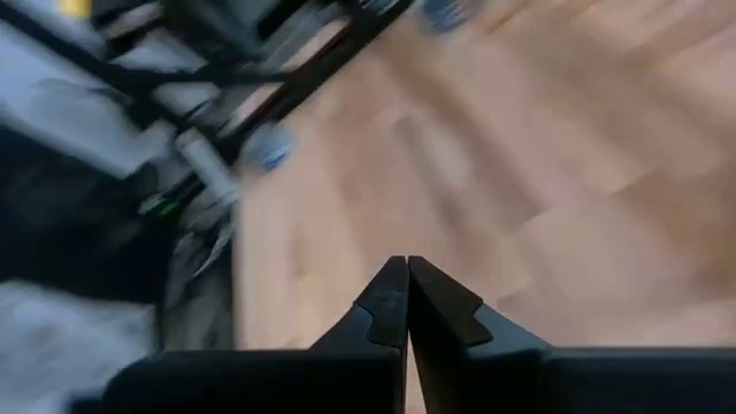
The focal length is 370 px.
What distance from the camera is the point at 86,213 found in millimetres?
1870

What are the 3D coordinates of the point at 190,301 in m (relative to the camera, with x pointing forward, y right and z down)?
(2.161, -1.074, 0.550)

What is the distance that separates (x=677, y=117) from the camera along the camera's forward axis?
0.297m

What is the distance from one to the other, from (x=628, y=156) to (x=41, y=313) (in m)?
2.394

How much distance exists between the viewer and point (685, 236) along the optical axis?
0.852ft

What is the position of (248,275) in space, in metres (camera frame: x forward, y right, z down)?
(0.544, -0.184, 0.099)

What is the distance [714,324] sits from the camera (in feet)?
0.758

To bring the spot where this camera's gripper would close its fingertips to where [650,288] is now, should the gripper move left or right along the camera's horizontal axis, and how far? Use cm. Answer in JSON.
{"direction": "right", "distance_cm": 18.2}

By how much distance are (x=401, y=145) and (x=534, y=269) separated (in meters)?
0.233

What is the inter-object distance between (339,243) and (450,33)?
330 millimetres

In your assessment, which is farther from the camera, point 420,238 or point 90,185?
point 90,185

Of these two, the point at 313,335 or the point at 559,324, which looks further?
the point at 313,335

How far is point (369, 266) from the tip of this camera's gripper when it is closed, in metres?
0.311

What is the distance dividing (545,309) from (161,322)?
2.446 metres

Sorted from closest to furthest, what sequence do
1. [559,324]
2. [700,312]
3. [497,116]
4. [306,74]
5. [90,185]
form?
[700,312], [559,324], [497,116], [306,74], [90,185]

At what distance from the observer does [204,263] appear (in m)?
2.178

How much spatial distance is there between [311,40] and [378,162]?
444mm

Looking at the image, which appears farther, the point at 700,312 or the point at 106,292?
the point at 106,292

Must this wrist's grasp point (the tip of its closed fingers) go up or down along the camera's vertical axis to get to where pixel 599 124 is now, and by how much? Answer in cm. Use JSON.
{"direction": "up", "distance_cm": 9.3}

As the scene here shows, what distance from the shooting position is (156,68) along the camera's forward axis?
60.3 cm

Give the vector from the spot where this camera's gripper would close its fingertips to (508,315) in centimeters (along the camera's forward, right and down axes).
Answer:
(19.7, 10.0, 7.0)

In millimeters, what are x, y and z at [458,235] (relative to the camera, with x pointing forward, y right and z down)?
(369, 82, 27)

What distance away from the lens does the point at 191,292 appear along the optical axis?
7.211 ft

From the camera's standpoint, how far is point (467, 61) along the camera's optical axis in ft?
1.559

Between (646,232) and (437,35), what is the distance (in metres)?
0.392

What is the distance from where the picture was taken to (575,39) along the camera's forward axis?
0.390 meters

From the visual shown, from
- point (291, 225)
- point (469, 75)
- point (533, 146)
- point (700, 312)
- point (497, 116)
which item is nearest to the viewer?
point (700, 312)
